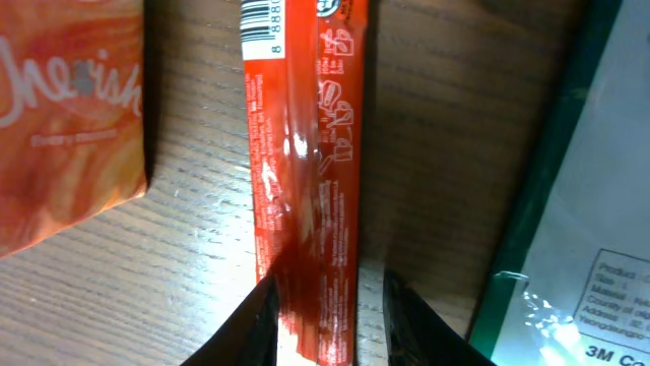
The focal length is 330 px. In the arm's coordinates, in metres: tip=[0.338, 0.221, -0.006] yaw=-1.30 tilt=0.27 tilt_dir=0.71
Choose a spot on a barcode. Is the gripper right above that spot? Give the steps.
Barcode: at (269, 21)
Where the gripper would land: (321, 302)
Error right in the picture ≈ -0.011 m
Error up in the picture ≈ 0.075 m
Picture right, in the arm's axes = (cos(yaw), sin(yaw)) = (cos(-1.30), sin(-1.30)) = (0.267, -0.964)
Picture up, in the arm's axes = (-sin(yaw), cos(yaw)) = (0.964, 0.267)
Move = error right × picture right + error up × picture up = -0.011 × (0.267, -0.964) + 0.075 × (0.964, 0.267) = (0.069, 0.031) m
New position = tip + move = (0.338, 0.221) + (0.069, 0.031) = (0.407, 0.252) m
Distance to move = √(0.069² + 0.031²) = 0.076 m
Lined up (within 0.02 m)? 0.076 ≥ 0.02, so no
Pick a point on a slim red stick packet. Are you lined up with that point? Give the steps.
Slim red stick packet: at (303, 35)
Where the gripper would land: (321, 302)
Error right in the picture ≈ -0.003 m
Error up in the picture ≈ 0.071 m
Picture right, in the arm's axes = (cos(yaw), sin(yaw)) = (cos(-1.30), sin(-1.30)) = (0.267, -0.964)
Picture up, in the arm's axes = (-sin(yaw), cos(yaw)) = (0.964, 0.267)
Move = error right × picture right + error up × picture up = -0.003 × (0.267, -0.964) + 0.071 × (0.964, 0.267) = (0.068, 0.022) m
New position = tip + move = (0.338, 0.221) + (0.068, 0.022) = (0.406, 0.243) m
Distance to move = √(0.068² + 0.022²) = 0.071 m
Lined up (within 0.02 m)? 0.071 ≥ 0.02, so no
